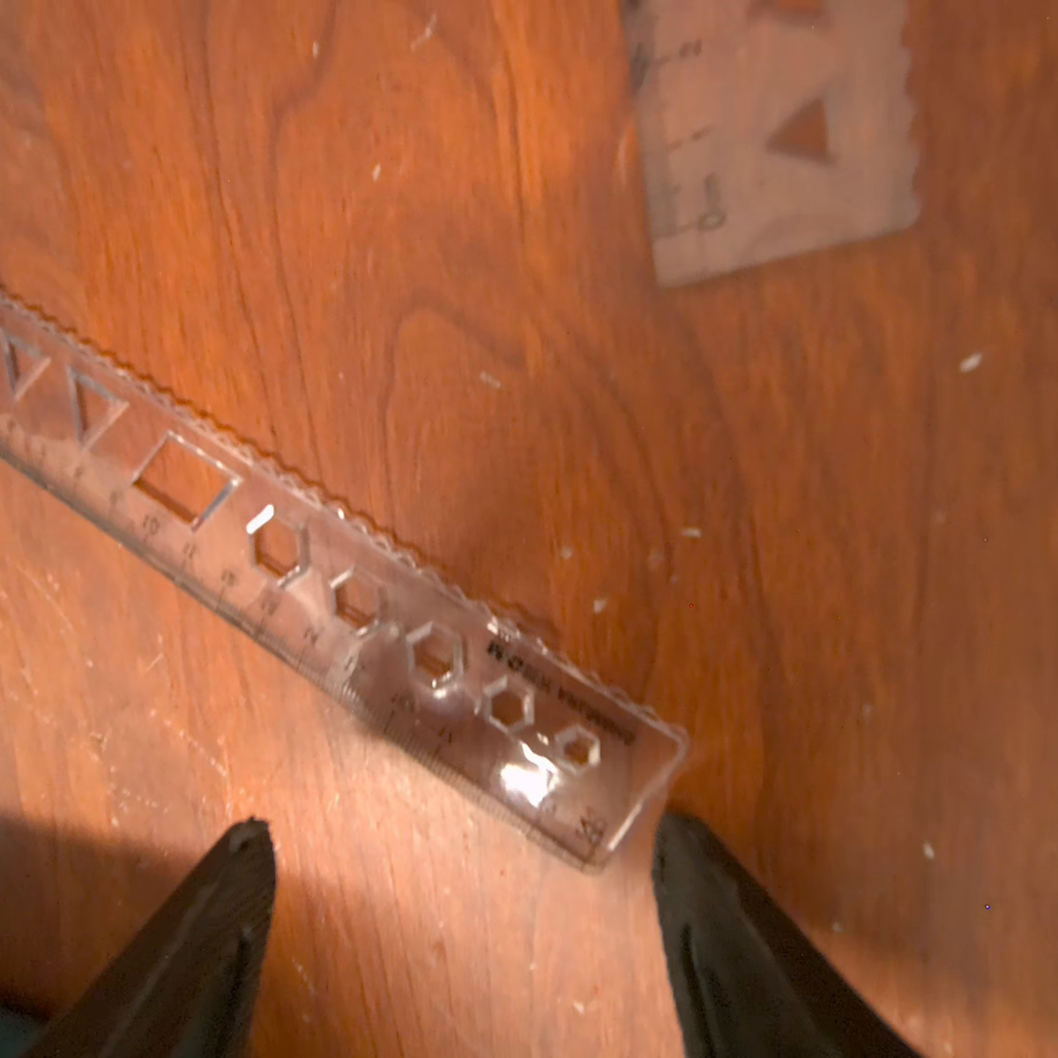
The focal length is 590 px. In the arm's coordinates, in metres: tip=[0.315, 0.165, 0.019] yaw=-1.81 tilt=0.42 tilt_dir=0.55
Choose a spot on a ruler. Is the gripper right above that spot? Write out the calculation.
Ruler: pixel (517, 725)
Where the gripper would land: (496, 816)
Error right in the picture ≈ 0.004 m
Error up in the picture ≈ 0.016 m
Picture right, in the arm's axes = (cos(yaw), sin(yaw)) = (cos(-1.81), sin(-1.81)) = (-0.237, -0.972)
Picture up, in the arm's axes = (-sin(yaw), cos(yaw)) = (0.972, -0.237)
Move = error right * picture right + error up * picture up = 0.004 * (-0.237, -0.972) + 0.016 * (0.972, -0.237) = (0.015, -0.008) m
New position = tip + move = (0.315, 0.165) + (0.015, -0.008) = (0.330, 0.157) m
Length of the move = sqrt(0.015^2 + (-0.008)^2) = 0.017 m
Lined up (within 0.02 m)? 0.017 < 0.02, so yes
